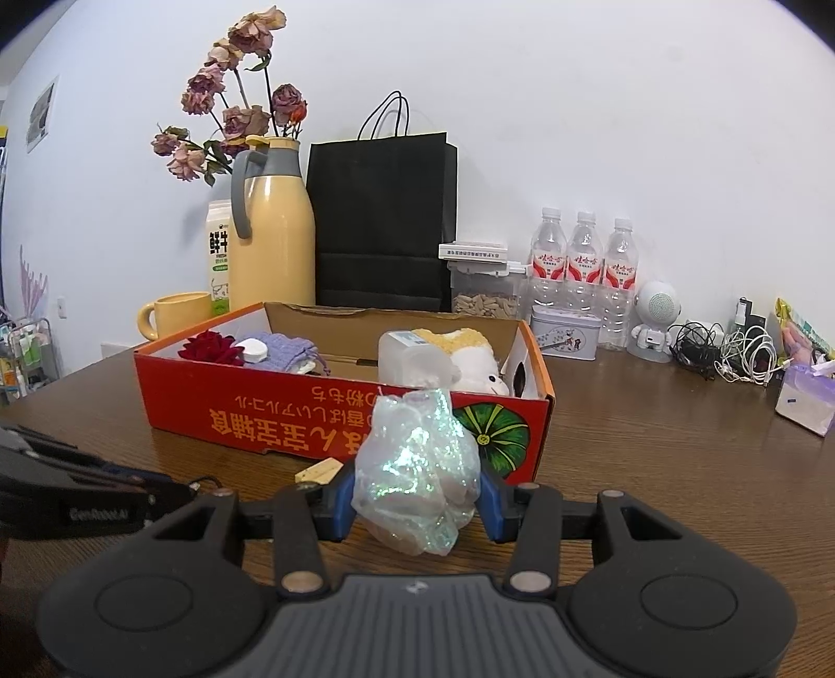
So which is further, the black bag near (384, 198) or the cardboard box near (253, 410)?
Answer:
the black bag
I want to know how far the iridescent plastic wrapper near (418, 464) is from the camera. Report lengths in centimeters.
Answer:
around 11.8 cm
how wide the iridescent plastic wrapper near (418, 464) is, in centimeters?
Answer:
around 3.9 cm
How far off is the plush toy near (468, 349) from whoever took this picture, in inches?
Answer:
around 14.6 in
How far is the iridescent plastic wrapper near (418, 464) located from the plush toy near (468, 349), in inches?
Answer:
around 10.3 in
